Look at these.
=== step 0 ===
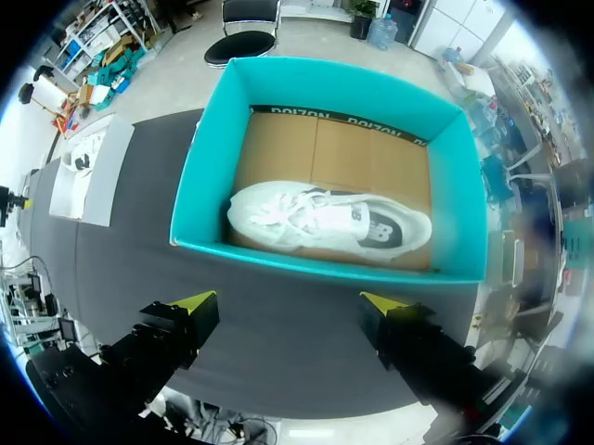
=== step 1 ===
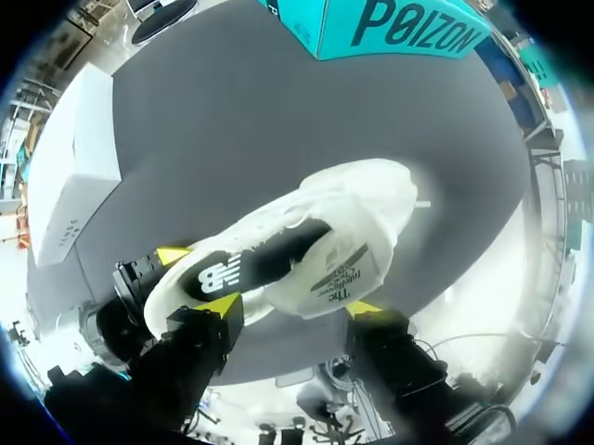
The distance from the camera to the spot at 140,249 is 9.0 in.
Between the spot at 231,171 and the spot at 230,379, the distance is 13.1 in.
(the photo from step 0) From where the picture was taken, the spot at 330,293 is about 12.5 in away.
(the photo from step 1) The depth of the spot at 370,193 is 6.2 in.
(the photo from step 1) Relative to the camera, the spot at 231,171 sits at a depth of 8.6 in.
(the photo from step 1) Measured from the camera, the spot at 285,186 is 8.6 in away.
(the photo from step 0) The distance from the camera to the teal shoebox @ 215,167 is 10.1 in.
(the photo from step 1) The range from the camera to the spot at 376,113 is 8.3 in.
